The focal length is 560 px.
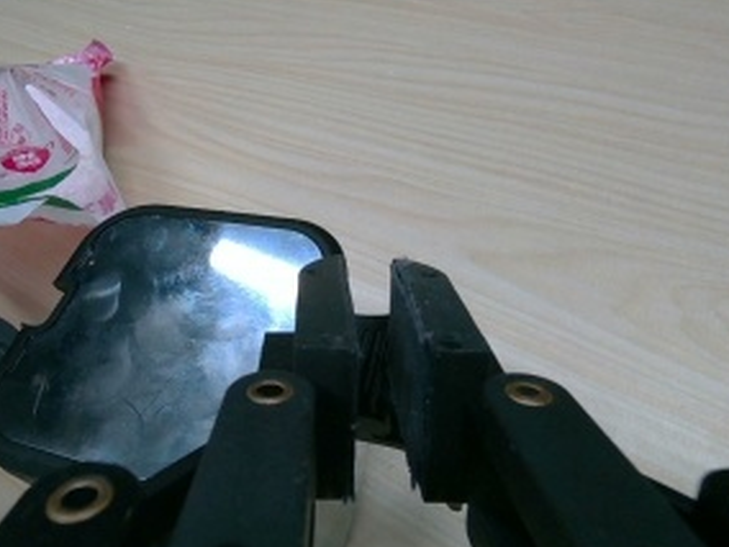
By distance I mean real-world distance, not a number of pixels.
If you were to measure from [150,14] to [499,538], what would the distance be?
0.442 metres

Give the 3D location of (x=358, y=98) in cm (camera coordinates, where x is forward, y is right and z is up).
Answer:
(31.2, -0.4, 9.8)

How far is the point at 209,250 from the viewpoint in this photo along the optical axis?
134 millimetres

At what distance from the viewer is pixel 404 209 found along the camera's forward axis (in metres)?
0.257

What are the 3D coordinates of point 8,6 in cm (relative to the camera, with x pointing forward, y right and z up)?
(44.6, -30.1, 22.7)

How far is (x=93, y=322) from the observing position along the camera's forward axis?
0.125m

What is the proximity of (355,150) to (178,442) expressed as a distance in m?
0.217

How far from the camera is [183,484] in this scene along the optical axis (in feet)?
0.207

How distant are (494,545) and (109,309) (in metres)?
0.098

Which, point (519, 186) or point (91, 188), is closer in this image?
point (91, 188)

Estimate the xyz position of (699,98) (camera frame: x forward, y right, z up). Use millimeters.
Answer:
(282, 162, 85)

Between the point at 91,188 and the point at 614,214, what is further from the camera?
the point at 614,214

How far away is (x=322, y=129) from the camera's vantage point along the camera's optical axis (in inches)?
11.75

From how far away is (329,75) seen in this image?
0.328 meters

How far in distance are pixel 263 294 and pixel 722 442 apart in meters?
0.159

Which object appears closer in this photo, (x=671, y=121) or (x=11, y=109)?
(x=11, y=109)

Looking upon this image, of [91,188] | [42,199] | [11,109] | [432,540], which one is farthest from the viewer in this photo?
[11,109]

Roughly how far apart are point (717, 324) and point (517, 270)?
0.231 ft

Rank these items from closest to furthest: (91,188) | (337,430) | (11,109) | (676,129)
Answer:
(337,430)
(91,188)
(11,109)
(676,129)

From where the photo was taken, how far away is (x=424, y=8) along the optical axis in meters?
0.361

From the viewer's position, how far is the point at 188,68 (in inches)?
13.85

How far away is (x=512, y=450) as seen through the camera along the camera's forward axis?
63mm
